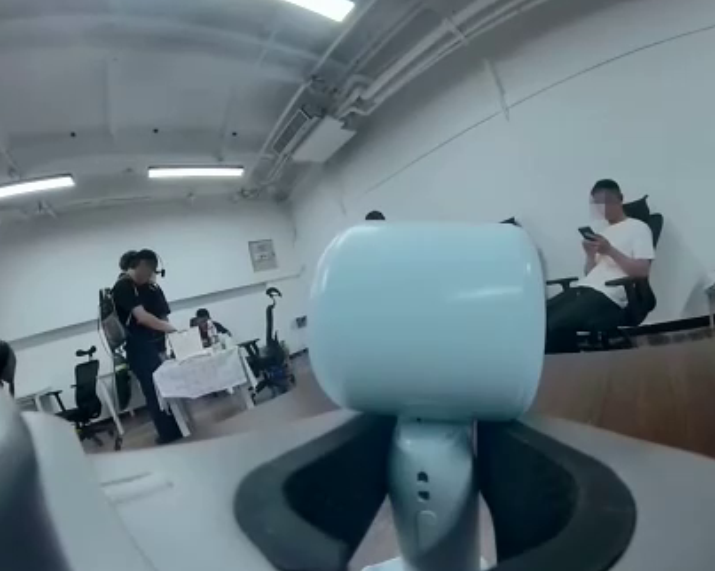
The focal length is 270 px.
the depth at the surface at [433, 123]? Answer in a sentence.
Its depth is about 8.0ft.
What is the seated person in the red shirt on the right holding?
The shirt is white, not red; they're holding a phone.
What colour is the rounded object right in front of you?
It is light blue.
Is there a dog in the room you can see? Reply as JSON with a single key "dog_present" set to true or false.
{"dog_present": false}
